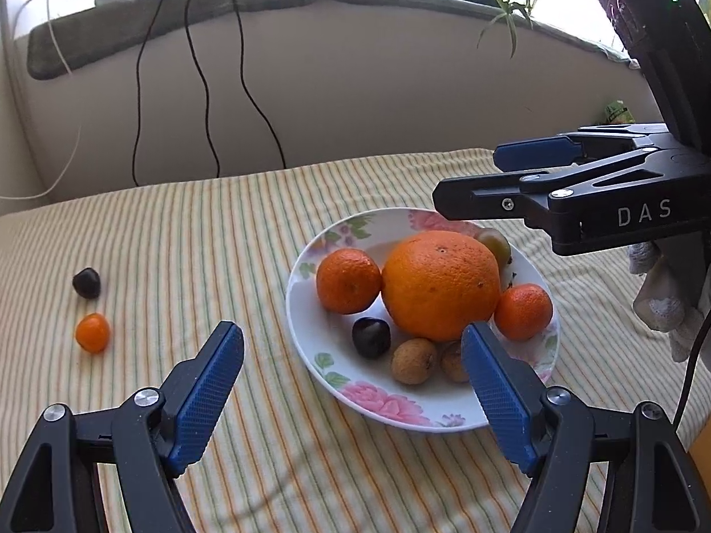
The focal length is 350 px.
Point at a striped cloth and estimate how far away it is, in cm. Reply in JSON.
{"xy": [303, 496], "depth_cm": 14.1}
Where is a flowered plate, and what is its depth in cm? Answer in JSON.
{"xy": [440, 406], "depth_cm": 16.4}
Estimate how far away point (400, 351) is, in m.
0.187
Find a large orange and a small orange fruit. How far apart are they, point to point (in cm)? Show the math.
Large orange: at (440, 279), depth ≈ 18.3 cm
Small orange fruit: at (348, 277), depth ≈ 19.6 cm
Gap across the image ≈ 4.9 cm
Depth gap = 19.6 - 18.3 = 1.3 cm
Total distance = √(gap across the image² + depth gap²) = √(4.9² + 1.3²) = 5.1 cm
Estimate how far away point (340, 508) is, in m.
0.136
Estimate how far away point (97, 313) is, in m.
0.192
